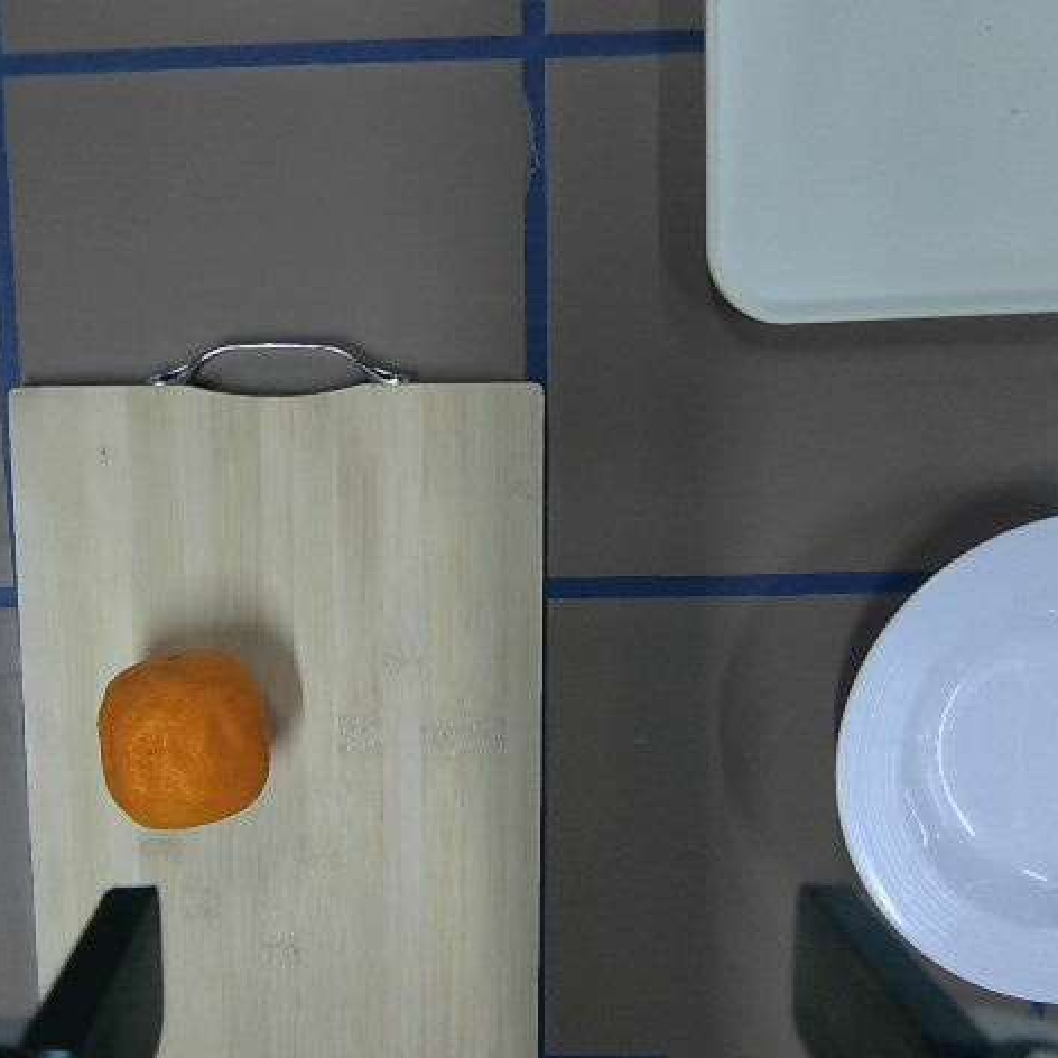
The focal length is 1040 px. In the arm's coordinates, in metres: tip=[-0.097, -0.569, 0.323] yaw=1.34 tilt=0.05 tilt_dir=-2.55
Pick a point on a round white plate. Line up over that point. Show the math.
Round white plate: pixel (969, 752)
Where the gripper would land: (448, 612)
Gap right in the image ~ 0.235 m
Gap up in the image ~ -0.067 m
Image right, in the arm's axes = (cos(yaw), sin(yaw)) = (cos(1.34), sin(1.34)) = (0.229, 0.973)
Image up, in the arm's axes = (-sin(yaw), cos(yaw)) = (-0.973, 0.229)
Move = gap right * image right + gap up * image up = 0.235 * (0.229, 0.973) + (-0.067) * (-0.973, 0.229) = (0.119, 0.213) m
Goal = tip + move = (-0.097, -0.569) + (0.119, 0.213) = (0.022, -0.356) m
Length of the move = sqrt(0.119**2 + 0.213**2) = 0.244 m
Already lined up (within 0.02 m)? 0.244 >= 0.02, so no
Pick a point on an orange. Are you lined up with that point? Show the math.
Orange: pixel (182, 716)
Where the gripper would land: (448, 612)
Gap right in the image ~ -0.108 m
Gap up in the image ~ -0.030 m
Image right, in the arm's axes = (cos(yaw), sin(yaw)) = (cos(1.34), sin(1.34)) = (0.229, 0.973)
Image up, in the arm's axes = (-sin(yaw), cos(yaw)) = (-0.973, 0.229)
Move = gap right * image right + gap up * image up = -0.108 * (0.229, 0.973) + (-0.030) * (-0.973, 0.229) = (0.004, -0.112) m
Goal = tip + move = (-0.097, -0.569) + (0.004, -0.112) = (-0.093, -0.681) m
Length of the move = sqrt(0.004**2 + (-0.112)**2) = 0.112 m
Lined up (within 0.02 m)? 0.112 >= 0.02, so no
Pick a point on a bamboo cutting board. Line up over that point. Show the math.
Bamboo cutting board: pixel (346, 539)
Where the gripper would land: (448, 612)
Gap right in the image ~ -0.046 m
Gap up in the image ~ 0.034 m
Image right, in the arm's axes = (cos(yaw), sin(yaw)) = (cos(1.34), sin(1.34)) = (0.229, 0.973)
Image up, in the arm's axes = (-sin(yaw), cos(yaw)) = (-0.973, 0.229)
Move = gap right * image right + gap up * image up = -0.046 * (0.229, 0.973) + 0.034 * (-0.973, 0.229) = (-0.044, -0.037) m
Goal = tip + move = (-0.097, -0.569) + (-0.044, -0.037) = (-0.141, -0.606) m
Length of the move = sqrt((-0.044)**2 + (-0.037)**2) = 0.057 m
Already lined up (within 0.02 m)? 0.057 >= 0.02, so no
